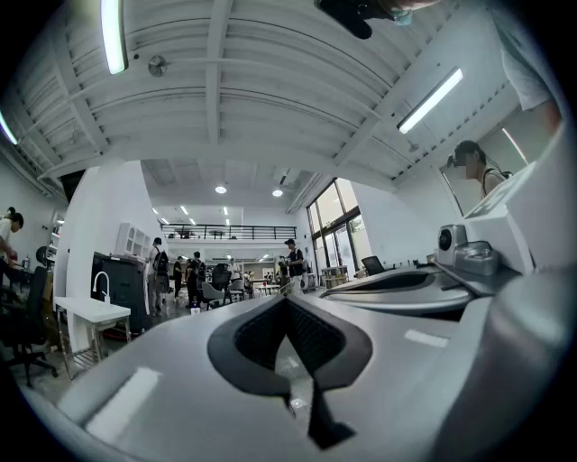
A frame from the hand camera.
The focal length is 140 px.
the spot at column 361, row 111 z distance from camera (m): 1.29
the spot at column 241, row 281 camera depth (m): 3.55
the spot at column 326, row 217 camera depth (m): 5.89
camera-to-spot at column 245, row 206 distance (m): 6.75
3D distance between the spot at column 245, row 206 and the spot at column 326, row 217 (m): 4.00
